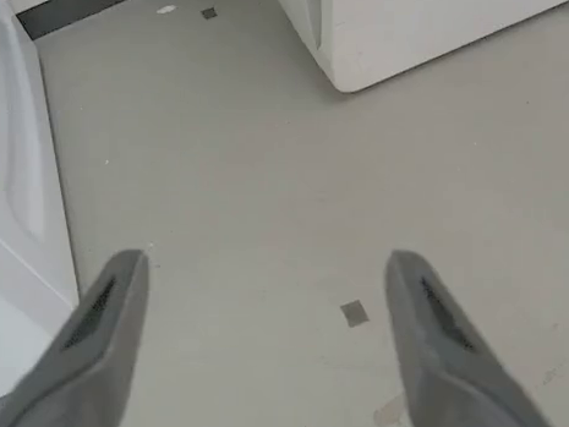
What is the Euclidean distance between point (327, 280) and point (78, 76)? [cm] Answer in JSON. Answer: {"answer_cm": 45.2}
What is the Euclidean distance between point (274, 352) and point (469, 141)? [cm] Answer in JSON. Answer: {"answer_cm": 26.0}
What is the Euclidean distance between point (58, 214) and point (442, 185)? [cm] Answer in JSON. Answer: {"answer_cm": 35.5}
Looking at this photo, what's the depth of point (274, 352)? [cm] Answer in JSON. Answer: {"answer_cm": 47.4}
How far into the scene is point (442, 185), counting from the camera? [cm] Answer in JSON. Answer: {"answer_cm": 53.3}
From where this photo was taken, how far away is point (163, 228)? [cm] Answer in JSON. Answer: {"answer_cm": 57.4}
